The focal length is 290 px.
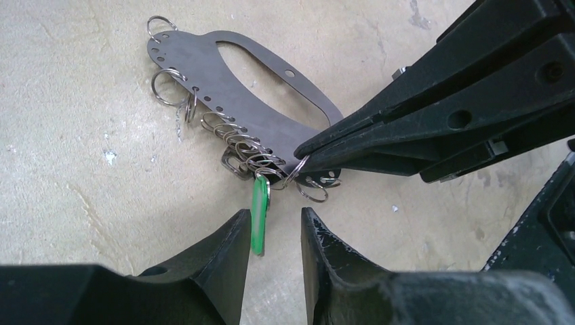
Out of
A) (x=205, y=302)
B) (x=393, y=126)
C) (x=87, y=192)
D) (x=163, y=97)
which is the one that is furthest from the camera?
(x=163, y=97)

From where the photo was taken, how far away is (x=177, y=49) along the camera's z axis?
192 mm

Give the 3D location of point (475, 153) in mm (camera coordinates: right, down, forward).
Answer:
(94, -6, 147)

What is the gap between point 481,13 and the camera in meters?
0.12

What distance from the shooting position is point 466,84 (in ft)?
0.42

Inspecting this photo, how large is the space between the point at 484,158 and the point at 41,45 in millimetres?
249

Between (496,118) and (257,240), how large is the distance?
0.439 ft

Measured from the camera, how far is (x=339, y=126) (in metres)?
0.15

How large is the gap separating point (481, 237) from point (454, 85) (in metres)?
0.21

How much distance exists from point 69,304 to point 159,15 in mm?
217

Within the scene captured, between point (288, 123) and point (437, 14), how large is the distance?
285mm

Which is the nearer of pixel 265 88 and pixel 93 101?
pixel 93 101

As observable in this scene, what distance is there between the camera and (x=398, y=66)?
29.3 cm

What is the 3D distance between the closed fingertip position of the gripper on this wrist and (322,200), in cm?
7.5

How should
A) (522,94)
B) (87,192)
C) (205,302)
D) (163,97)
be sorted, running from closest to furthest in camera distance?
(205,302), (522,94), (87,192), (163,97)

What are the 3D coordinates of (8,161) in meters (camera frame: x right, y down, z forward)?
(-0.143, -0.002, 0.145)

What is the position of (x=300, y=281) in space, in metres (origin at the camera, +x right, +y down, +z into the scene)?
(0.006, 0.077, 0.193)

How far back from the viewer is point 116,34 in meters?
0.18

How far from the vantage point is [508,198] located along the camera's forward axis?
316 millimetres

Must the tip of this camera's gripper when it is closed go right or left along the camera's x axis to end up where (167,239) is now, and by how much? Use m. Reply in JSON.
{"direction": "left", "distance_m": 0.064}

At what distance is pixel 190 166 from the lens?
0.599 feet

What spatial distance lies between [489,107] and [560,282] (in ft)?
1.01

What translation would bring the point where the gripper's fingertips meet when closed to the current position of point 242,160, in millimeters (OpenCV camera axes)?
(-24, -28, 37)

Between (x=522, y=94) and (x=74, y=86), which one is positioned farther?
(x=74, y=86)

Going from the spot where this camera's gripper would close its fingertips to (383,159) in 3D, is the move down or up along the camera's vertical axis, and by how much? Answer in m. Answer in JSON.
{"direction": "up", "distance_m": 0.028}

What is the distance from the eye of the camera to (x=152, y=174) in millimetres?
172

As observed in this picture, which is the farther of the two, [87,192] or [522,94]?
[87,192]
